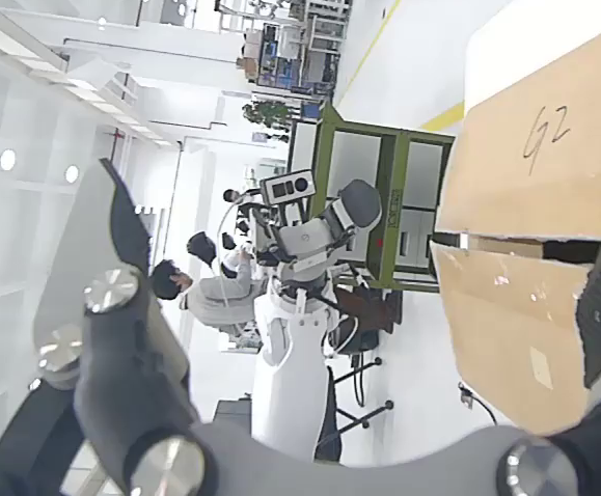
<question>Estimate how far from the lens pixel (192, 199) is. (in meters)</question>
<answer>7.006 m</answer>
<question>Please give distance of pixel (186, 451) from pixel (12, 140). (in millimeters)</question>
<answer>6220 mm</answer>
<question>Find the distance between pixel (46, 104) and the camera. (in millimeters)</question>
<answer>5722 mm</answer>
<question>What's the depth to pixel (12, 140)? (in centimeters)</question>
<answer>541.4 cm</answer>
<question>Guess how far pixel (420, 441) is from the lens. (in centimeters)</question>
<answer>286.7 cm</answer>
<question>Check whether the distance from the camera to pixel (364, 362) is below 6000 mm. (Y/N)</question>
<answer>Y</answer>
